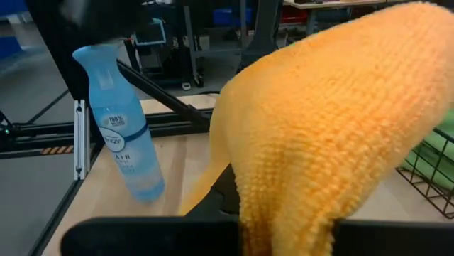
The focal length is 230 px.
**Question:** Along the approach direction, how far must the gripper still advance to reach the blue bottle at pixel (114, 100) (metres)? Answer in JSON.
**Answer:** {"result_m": 0.166}

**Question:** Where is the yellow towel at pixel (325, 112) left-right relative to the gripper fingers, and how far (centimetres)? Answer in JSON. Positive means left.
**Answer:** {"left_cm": -1.6}

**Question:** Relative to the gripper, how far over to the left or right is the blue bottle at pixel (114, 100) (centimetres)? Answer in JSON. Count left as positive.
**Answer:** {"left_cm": 14.3}

